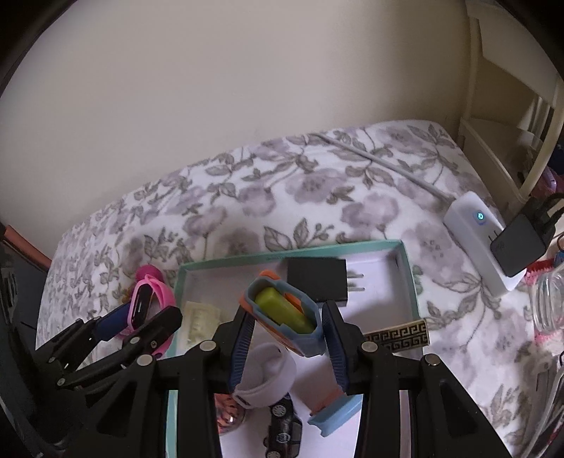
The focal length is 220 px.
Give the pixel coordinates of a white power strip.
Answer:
(476, 233)

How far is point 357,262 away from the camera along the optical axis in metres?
0.20

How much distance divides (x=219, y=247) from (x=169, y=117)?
0.909ft

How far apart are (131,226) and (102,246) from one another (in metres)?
0.12

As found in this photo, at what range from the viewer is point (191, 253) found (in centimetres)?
26.6

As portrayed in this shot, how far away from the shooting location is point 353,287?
0.635 ft

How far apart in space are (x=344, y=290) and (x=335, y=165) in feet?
0.59

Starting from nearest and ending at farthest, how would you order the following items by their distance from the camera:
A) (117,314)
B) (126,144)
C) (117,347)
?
(117,314) → (117,347) → (126,144)

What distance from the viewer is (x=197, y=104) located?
0.29m

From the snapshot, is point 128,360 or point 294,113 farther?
point 294,113

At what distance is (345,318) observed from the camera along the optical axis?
0.598 feet

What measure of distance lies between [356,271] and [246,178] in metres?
0.21

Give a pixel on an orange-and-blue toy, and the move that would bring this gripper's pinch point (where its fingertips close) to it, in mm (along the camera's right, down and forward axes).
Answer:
[282,310], offset (-3, -7, -28)

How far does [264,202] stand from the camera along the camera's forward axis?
0.896 feet

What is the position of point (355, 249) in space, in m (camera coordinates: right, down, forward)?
(0.062, 0.001, 0.190)

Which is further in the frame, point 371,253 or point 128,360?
point 371,253

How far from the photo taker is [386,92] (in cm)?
27.3

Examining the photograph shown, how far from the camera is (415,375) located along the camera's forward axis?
2.39 inches

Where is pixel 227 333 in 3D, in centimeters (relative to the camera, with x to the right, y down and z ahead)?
(-2.5, 3.7, 8.6)
